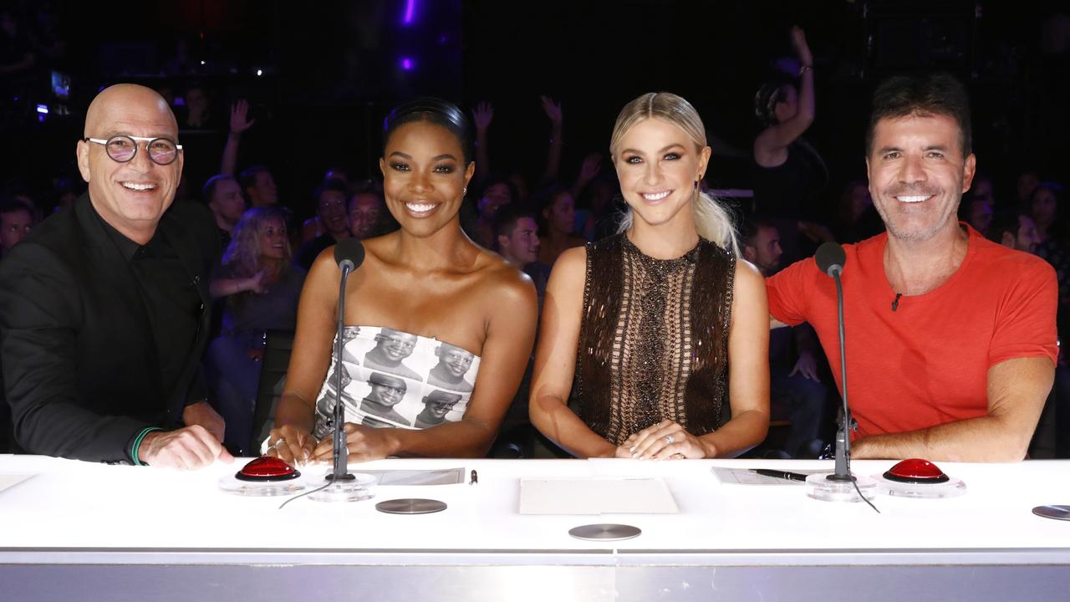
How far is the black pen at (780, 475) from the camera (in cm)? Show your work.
Edge pixels: (752, 470), (806, 478)
Real span across the view ≈ 11.3 cm
Span in the image = √((806 − 752)² + (478 − 470)²) = 55 px
Focal length ≈ 1000 px
Distance = focal length × real span / span in the image = 1000 × 11.3 / 55 = 205.5 cm
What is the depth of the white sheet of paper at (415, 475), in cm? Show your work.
Edge pixels: (353, 471), (465, 469)
Real span across the view ≈ 23.1 cm
Span in the image = √((465 − 353)² + (471 − 469)²) = 112 px
Distance = focal length × real span / span in the image = 1000 × 23.1 / 112 = 206.2 cm
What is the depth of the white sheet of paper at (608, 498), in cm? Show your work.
Edge pixels: (518, 495), (673, 495)
Real span across the view ≈ 29.4 cm
Span in the image = 673 − 518 = 155 px
Distance = focal length × real span / span in the image = 1000 × 29.4 / 155 = 189.7 cm
